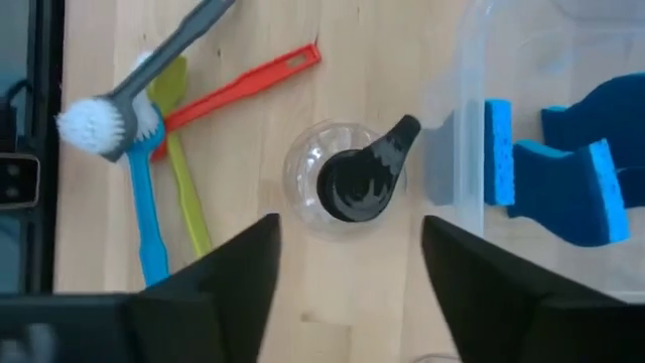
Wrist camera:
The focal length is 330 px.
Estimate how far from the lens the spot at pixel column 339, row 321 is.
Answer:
30.6 centimetres
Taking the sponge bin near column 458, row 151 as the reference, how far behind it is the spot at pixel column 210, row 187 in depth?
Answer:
14.2 centimetres
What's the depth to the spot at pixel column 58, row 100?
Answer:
30.2 centimetres
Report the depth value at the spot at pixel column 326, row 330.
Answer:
30.6 centimetres
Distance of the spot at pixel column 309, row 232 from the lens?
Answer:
30.4 centimetres
